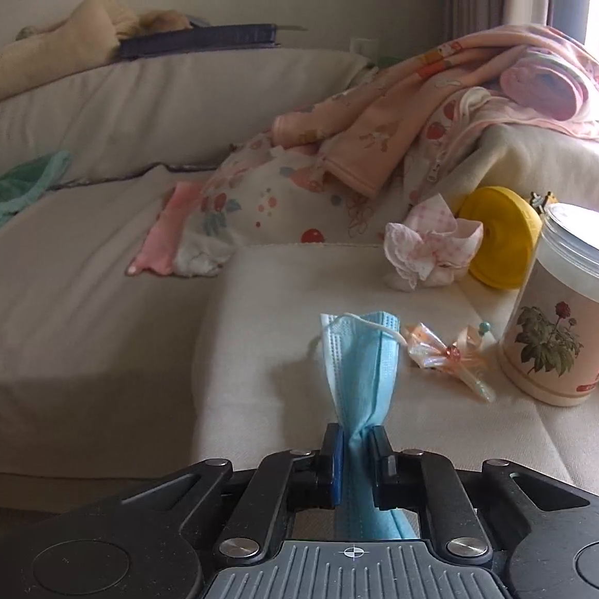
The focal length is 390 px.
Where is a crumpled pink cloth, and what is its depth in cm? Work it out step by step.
Location: (429, 248)
Endpoints: (410, 210), (454, 280)
Size in pixels = √((454 − 410)² + (280 − 210)²) = 83 px
True size ≈ 6.2 cm
Distance = focal length × true size / size in pixels = 390 × 6.2 / 83 = 29.1 cm
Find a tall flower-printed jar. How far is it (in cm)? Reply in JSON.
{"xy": [574, 305], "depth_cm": 17.2}
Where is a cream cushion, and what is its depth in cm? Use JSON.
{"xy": [269, 289], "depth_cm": 27.3}
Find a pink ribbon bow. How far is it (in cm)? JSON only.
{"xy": [447, 357], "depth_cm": 22.6}
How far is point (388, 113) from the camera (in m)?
0.375
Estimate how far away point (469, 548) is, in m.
0.059
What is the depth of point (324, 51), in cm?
67.4
